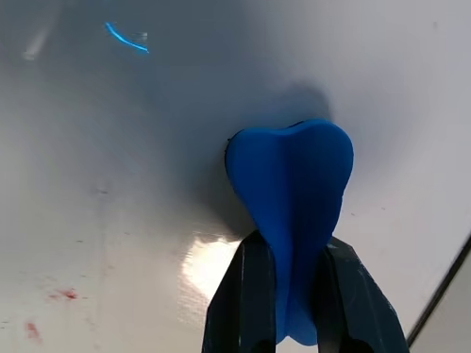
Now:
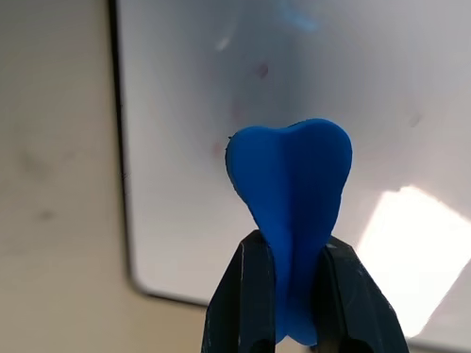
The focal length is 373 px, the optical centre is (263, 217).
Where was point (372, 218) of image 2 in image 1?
out of view
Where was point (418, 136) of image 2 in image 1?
hidden
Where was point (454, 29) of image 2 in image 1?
hidden
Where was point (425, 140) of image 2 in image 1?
hidden
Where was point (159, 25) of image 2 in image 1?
out of view
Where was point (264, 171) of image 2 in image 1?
moved
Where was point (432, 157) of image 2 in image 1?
hidden
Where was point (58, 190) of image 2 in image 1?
out of view
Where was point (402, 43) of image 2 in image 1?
hidden
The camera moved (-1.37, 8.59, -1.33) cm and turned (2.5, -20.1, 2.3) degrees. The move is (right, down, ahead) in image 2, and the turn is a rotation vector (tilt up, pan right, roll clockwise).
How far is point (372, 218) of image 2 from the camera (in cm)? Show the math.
In image 1: out of view, so can't triangulate
Estimated depth ≈ 17.1 cm
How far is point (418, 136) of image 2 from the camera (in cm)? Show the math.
In image 1: hidden, so can't triangulate
Estimated depth ≈ 15.5 cm
